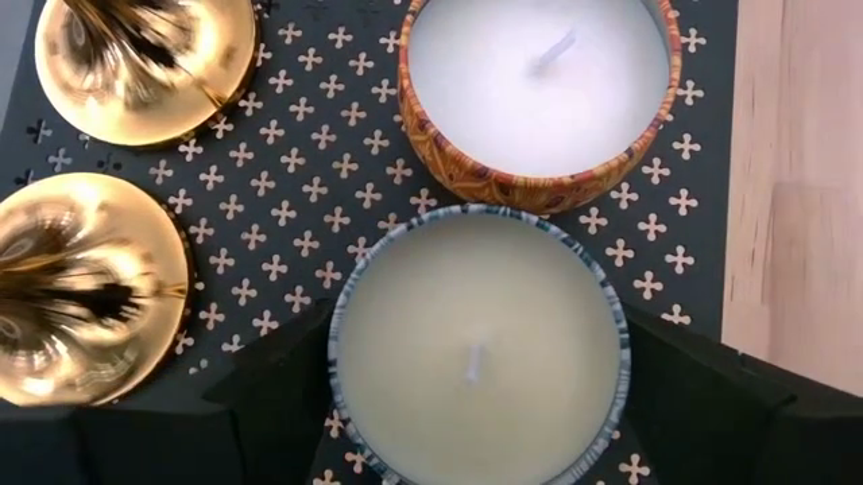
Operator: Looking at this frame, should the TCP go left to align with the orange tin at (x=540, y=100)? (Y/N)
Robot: N
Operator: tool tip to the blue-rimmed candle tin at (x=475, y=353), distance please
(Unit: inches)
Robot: That's about 1.0 in.
